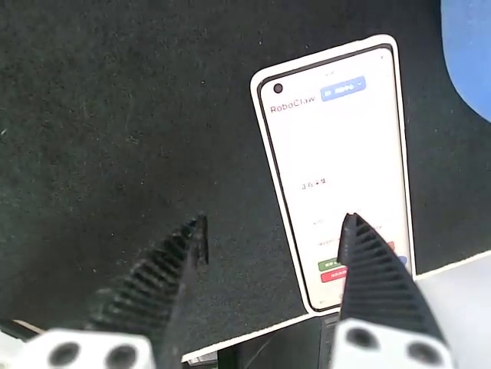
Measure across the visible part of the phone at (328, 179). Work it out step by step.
Real size ≈ 7.3 cm
Endpoints: (276, 189), (406, 166)
Size in pixels = sqrt((406 - 276)^2 + (189 - 166)^2) = 132 px
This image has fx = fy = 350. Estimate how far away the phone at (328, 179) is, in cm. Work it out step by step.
Depth = focal length * real size / size in pixels = 350 * 7.3 / 132 = 19.4 cm
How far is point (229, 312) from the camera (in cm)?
22.8
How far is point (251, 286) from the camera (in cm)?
22.1
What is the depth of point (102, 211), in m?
0.20
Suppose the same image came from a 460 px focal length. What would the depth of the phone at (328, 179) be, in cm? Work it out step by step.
Depth = focal length * real size / size in pixels = 460 * 7.3 / 132 = 25.4 cm
